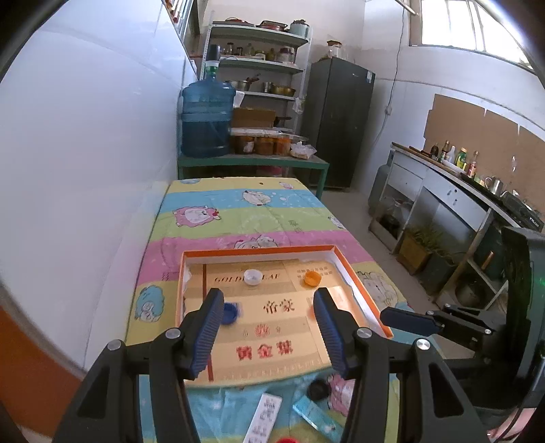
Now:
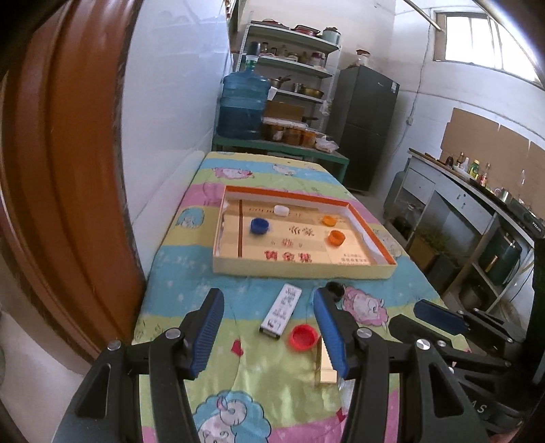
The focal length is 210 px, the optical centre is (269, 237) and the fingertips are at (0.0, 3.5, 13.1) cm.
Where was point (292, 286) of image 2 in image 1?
[271, 395]
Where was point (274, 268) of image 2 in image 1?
[249, 375]
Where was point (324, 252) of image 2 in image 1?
[307, 333]
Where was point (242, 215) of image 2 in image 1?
[205, 294]
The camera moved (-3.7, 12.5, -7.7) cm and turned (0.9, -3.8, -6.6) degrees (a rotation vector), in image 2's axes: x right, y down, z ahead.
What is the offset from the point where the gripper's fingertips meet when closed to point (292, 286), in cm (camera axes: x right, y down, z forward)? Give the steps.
In image 1: (271, 395)
Lens distortion: too large to triangulate
Estimated depth ≈ 26.8 cm
Right of the camera = (x − centre x) × depth / focal length = (292 − 269) × 26.8 / 210 = 2.9 cm
Down from the camera = (y − centre y) × depth / focal length = (286 − 237) × 26.8 / 210 = 6.3 cm
Offset = (right, down, depth) − fingertips = (2.9, 6.3, 26.8) − (0.0, 3.5, 13.1) = (2.9, 2.8, 13.7) cm
Between the fingers? no
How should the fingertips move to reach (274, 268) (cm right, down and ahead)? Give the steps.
In image 1: (249, 375)
Lens distortion: too large to triangulate
Estimated depth ≈ 27.3 cm
Right of the camera = (x − centre x) × depth / focal length = (274 − 269) × 27.3 / 210 = 0.7 cm
Down from the camera = (y − centre y) × depth / focal length = (268 − 237) × 27.3 / 210 = 4.0 cm
Offset = (right, down, depth) − fingertips = (0.7, 4.0, 27.3) − (0.0, 3.5, 13.1) = (0.7, 0.5, 14.2) cm
Between the fingers? no
